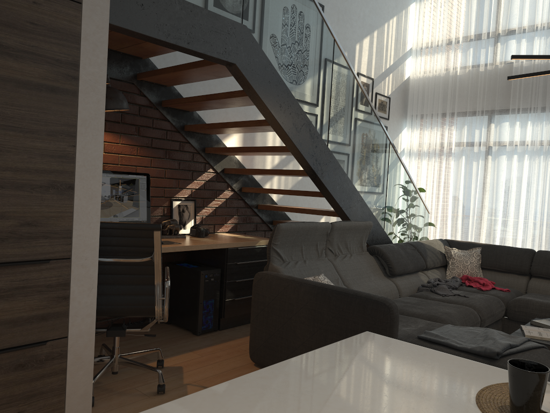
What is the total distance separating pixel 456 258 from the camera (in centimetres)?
486

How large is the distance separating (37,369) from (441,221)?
5.94 meters

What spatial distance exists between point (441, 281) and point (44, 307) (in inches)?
141

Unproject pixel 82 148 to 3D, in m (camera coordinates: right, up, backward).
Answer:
(-0.88, 0.27, -2.19)

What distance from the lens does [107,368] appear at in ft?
8.90

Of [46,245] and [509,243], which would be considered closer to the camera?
[46,245]

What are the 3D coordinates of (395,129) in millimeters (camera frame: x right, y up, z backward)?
(1819, 1154, -7184)

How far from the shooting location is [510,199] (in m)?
6.41

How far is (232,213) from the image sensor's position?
15.7ft

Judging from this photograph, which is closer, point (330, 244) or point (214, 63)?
point (214, 63)

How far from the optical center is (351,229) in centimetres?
396

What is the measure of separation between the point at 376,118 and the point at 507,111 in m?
3.00

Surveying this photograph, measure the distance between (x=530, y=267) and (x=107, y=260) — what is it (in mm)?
4001

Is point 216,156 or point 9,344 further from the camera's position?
point 216,156

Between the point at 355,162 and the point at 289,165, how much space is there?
49.0 inches

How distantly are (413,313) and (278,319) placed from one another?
999 mm

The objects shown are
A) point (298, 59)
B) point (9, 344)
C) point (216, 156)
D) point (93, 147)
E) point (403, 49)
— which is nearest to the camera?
point (9, 344)

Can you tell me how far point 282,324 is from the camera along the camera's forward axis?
3.06m

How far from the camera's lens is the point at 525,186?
6205mm

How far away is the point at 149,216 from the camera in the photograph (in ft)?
12.6

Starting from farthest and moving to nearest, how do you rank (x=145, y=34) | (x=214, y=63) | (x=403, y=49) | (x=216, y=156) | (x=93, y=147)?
(x=403, y=49), (x=216, y=156), (x=214, y=63), (x=145, y=34), (x=93, y=147)

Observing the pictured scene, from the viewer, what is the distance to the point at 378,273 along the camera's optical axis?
13.4 feet

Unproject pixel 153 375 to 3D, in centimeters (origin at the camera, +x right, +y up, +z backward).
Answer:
(-77, -107, -301)
